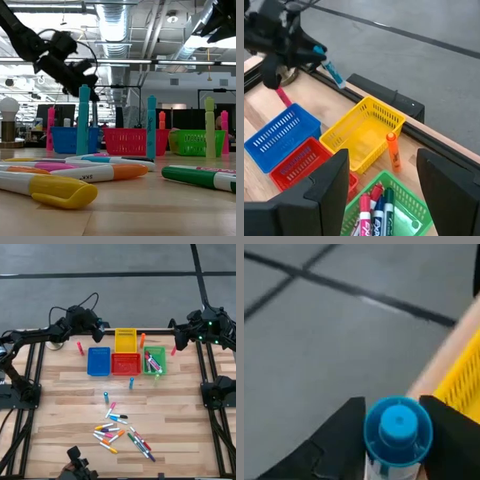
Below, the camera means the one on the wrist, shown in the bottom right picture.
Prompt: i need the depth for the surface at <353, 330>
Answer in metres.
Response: 1.65

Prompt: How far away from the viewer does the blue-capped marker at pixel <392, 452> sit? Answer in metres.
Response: 0.09

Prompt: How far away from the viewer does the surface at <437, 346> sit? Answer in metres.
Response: 1.49

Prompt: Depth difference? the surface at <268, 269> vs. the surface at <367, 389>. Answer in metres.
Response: 0.73

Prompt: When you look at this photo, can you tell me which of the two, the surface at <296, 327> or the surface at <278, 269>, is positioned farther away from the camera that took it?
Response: surface at <278, 269>

